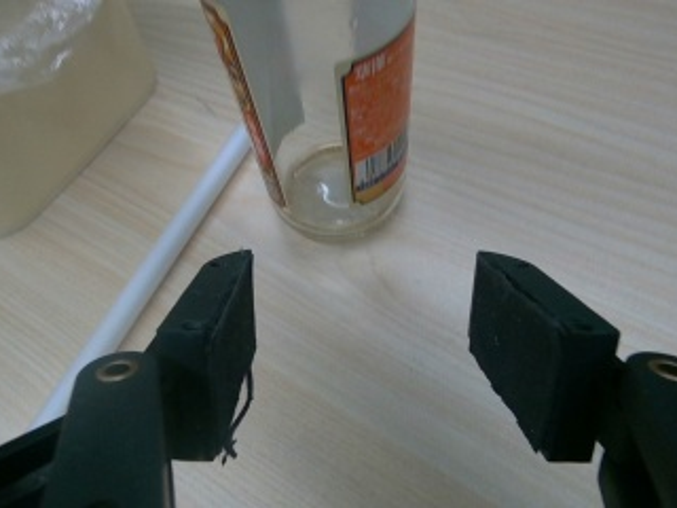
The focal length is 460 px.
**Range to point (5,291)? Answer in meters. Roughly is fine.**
around 0.21 meters

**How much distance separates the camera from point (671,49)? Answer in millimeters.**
around 251 millimeters

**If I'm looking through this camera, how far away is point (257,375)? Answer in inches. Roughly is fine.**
around 7 inches

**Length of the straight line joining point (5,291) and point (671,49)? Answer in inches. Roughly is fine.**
around 14 inches

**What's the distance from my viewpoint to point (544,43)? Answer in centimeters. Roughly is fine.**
around 26 centimeters

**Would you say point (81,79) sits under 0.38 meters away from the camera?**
yes

